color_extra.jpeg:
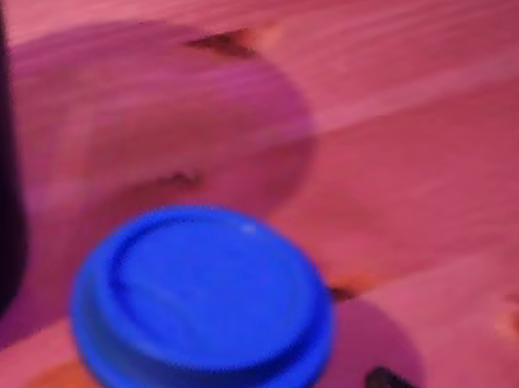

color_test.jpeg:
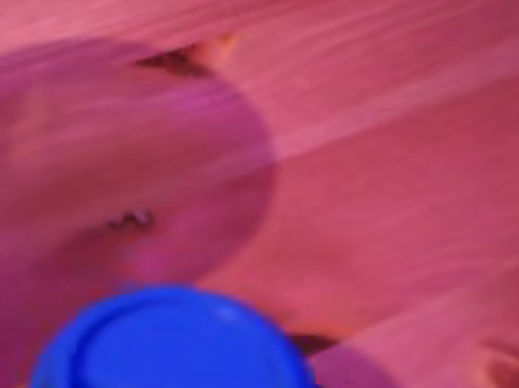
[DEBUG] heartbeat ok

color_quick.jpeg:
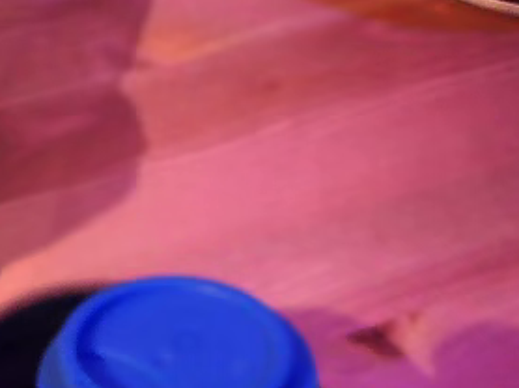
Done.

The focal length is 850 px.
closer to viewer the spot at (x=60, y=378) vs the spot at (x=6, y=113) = the spot at (x=60, y=378)
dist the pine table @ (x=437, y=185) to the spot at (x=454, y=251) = 3.0 centimetres
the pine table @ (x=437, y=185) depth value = 34.6 centimetres
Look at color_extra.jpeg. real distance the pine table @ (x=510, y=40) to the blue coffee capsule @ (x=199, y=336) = 17.0 centimetres
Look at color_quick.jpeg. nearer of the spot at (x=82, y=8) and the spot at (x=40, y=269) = the spot at (x=40, y=269)
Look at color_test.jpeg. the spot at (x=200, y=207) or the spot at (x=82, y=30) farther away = the spot at (x=82, y=30)
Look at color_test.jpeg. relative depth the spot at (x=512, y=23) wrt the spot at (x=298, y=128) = 3.9 centimetres
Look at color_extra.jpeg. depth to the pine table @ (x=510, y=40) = 24.9 centimetres
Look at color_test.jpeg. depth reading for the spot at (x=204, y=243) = 17.5 centimetres
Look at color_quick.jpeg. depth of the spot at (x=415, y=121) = 36.4 centimetres
